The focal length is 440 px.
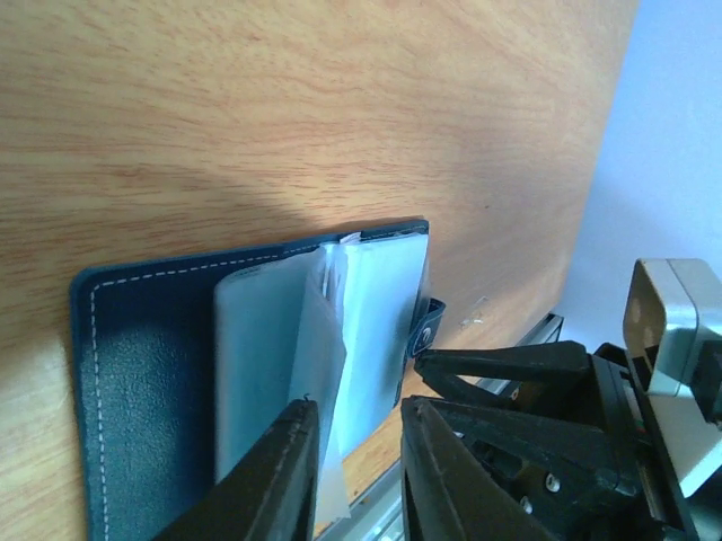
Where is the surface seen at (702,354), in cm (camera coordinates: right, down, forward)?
(11.5, 2.9, 14.5)

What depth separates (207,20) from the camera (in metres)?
0.10

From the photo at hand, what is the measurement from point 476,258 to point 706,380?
15.8 centimetres

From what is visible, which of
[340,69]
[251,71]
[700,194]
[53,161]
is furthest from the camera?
[700,194]

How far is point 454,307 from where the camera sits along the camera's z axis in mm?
284

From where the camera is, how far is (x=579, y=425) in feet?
0.57

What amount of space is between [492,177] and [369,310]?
0.15 m

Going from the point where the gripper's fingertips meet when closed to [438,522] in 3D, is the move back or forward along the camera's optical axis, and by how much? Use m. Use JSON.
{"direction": "back", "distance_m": 0.031}

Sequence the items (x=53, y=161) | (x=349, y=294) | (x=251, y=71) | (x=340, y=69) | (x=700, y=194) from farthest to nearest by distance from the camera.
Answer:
(x=700, y=194) → (x=349, y=294) → (x=340, y=69) → (x=251, y=71) → (x=53, y=161)

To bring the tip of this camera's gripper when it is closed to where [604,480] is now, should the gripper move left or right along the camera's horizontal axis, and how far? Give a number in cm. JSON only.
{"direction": "right", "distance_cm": 8.7}

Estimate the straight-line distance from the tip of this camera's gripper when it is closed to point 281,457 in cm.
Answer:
3.0

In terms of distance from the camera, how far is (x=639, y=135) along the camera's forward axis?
575mm

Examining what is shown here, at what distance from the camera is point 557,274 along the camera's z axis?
22.21 inches

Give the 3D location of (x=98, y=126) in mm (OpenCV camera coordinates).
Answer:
(-52, -29, 89)

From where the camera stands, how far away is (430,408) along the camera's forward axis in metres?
0.09

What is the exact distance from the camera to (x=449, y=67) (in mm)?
198

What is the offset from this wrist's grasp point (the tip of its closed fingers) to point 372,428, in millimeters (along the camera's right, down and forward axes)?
(7, 42, 112)

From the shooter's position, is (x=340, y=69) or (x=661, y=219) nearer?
(x=340, y=69)

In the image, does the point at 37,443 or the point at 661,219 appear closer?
the point at 37,443

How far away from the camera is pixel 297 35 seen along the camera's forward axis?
12.4 cm

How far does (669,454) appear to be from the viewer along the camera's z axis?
0.557 feet

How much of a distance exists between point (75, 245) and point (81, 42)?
0.04 m

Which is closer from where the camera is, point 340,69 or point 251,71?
point 251,71

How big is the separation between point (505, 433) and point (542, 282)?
1.176 feet

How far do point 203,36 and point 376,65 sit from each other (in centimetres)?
7.1

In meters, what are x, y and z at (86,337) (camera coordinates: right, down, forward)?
(-0.059, 0.015, 0.095)

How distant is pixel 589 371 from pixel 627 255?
1.616 ft
